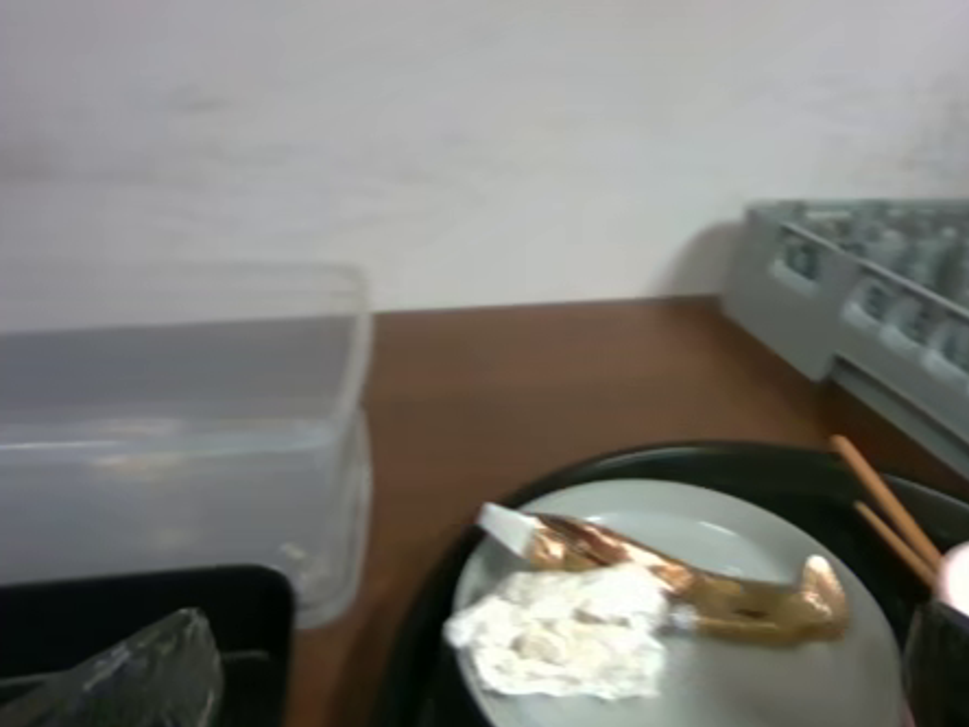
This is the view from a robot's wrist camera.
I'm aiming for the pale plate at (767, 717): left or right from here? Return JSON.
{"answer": "right"}
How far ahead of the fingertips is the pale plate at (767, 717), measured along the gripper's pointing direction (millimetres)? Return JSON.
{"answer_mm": 130}
